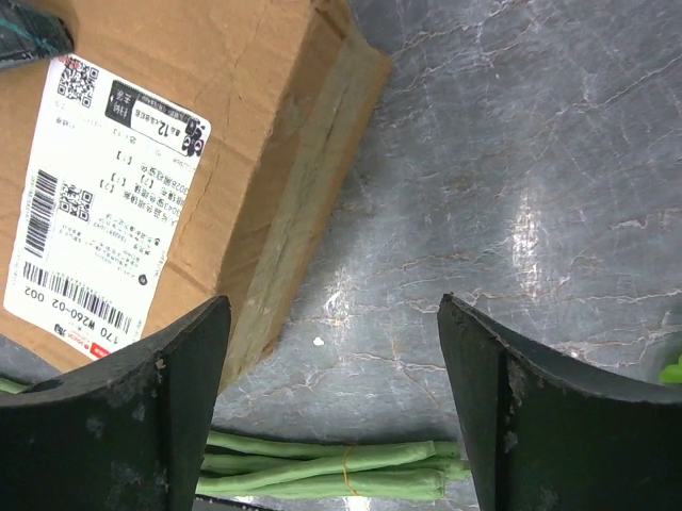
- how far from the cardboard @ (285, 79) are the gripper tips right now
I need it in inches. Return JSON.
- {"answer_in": 3.2}
